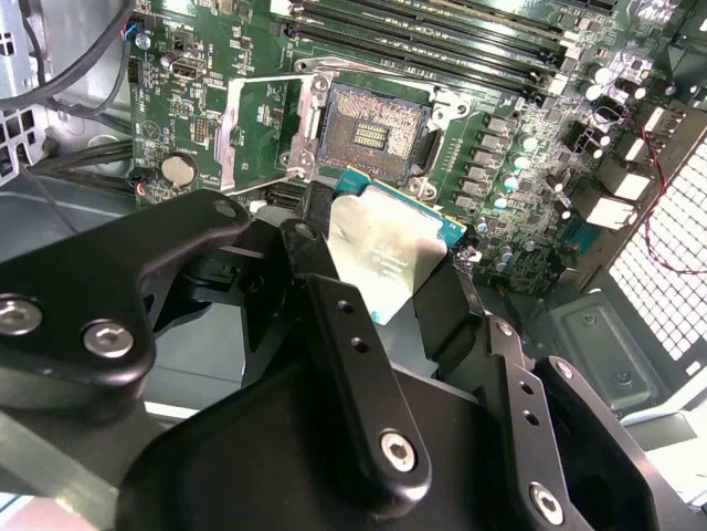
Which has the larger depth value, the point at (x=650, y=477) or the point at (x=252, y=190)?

the point at (x=252, y=190)

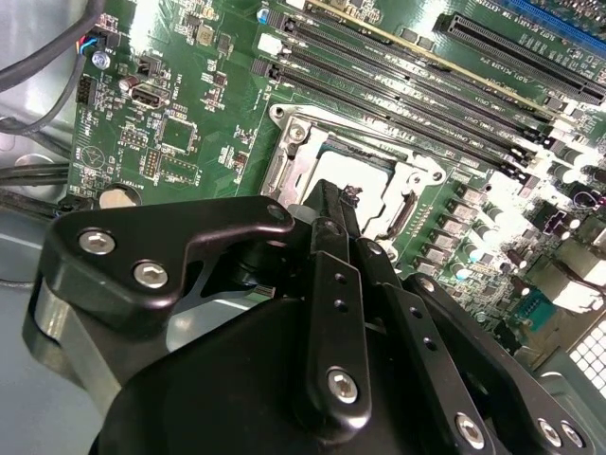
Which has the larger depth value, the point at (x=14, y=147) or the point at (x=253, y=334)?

the point at (x=14, y=147)

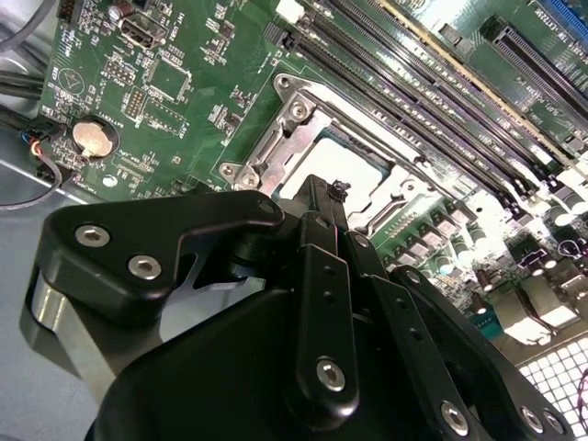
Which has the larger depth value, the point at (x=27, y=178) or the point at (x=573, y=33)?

the point at (x=27, y=178)

